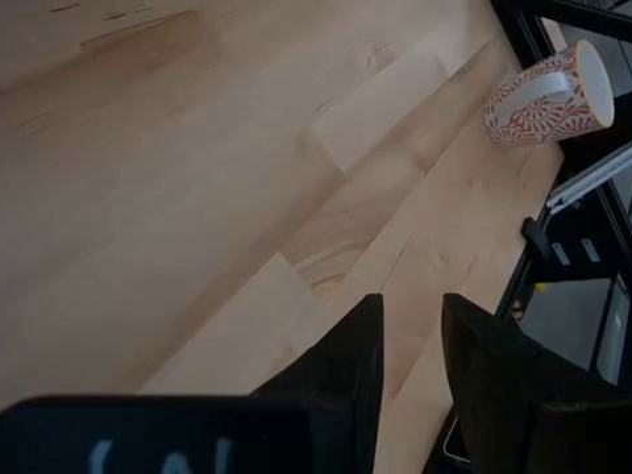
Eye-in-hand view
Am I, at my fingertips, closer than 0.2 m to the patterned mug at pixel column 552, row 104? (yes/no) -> No.
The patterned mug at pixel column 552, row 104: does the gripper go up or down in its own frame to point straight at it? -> Up.
